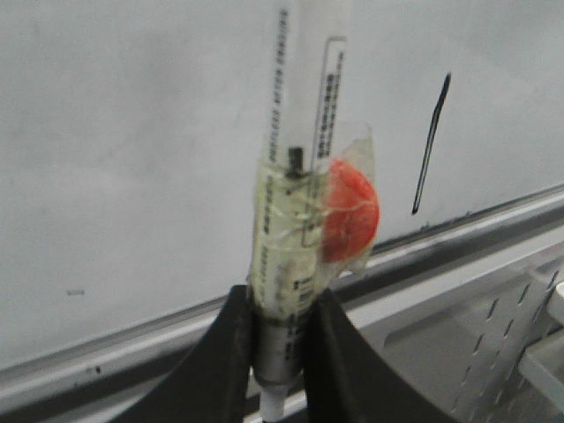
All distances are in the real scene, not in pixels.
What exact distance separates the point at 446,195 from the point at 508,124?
5.0 centimetres

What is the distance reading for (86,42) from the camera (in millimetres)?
119

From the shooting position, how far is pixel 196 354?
0.081 meters

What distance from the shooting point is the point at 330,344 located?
0.085 metres

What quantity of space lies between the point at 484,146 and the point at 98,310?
202mm

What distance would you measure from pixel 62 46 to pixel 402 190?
160 millimetres

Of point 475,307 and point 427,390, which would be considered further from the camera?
point 427,390

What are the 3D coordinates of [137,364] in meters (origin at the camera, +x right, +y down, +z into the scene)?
(-0.061, 0.064, 0.188)

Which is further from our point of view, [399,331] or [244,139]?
[399,331]

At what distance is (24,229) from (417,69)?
0.523ft

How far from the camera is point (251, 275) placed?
0.104 m

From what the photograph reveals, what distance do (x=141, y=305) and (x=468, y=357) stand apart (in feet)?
1.037

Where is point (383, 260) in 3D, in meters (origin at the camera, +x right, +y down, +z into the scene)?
(0.054, 0.026, 0.234)

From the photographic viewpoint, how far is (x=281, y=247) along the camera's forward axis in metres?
0.092

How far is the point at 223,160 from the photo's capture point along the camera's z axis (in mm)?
159

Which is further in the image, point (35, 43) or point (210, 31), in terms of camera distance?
point (210, 31)

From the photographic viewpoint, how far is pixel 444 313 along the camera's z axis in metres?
0.317

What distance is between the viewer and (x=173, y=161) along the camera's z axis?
0.489 feet

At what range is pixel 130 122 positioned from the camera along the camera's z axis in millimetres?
135

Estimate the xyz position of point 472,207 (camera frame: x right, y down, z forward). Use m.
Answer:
(0.112, -0.002, 0.257)

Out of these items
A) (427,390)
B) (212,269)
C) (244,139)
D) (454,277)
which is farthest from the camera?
(427,390)

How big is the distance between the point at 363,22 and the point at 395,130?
0.174 ft

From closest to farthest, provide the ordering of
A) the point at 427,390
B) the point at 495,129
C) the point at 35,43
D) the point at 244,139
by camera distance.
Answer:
the point at 35,43, the point at 244,139, the point at 495,129, the point at 427,390
